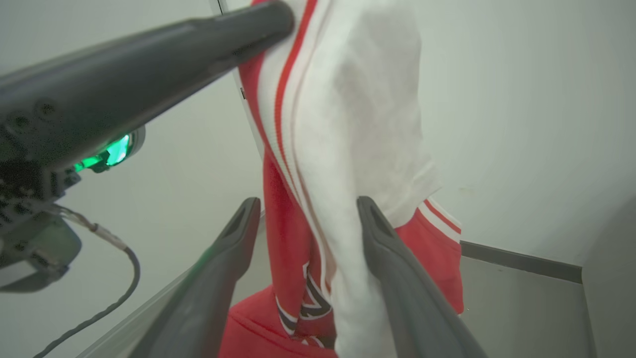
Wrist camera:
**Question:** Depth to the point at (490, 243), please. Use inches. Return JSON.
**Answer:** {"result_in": 24.1}

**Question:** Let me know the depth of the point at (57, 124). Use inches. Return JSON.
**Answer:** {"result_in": 2.4}

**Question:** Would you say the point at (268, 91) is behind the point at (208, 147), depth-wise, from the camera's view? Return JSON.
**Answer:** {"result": false}

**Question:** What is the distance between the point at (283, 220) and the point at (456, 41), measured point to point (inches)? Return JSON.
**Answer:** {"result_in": 20.4}

